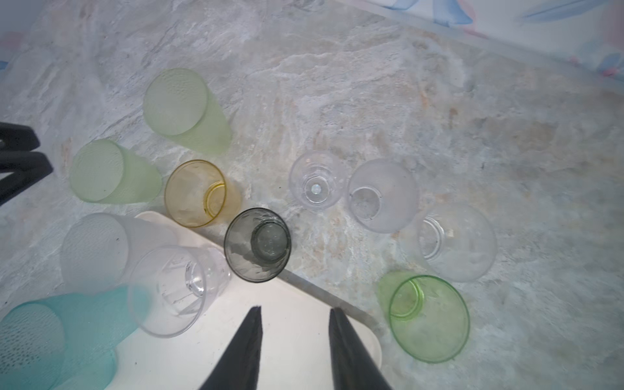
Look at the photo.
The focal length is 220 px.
**Question:** In gripper coordinates, how is the tray at (296, 337) offset from the fingertips? No need to be exact.
**Answer:** Right: 0.00 metres / down: 0.20 metres / forward: 0.12 metres.

